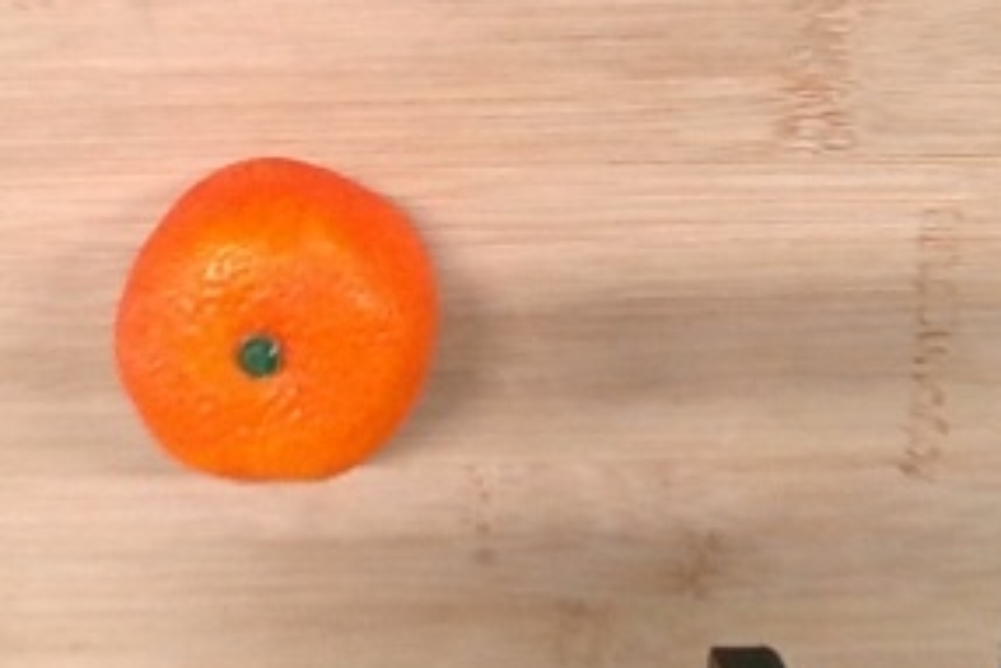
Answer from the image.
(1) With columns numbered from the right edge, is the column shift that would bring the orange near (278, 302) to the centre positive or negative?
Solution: Negative
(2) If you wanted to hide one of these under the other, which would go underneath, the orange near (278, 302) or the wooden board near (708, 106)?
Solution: The orange
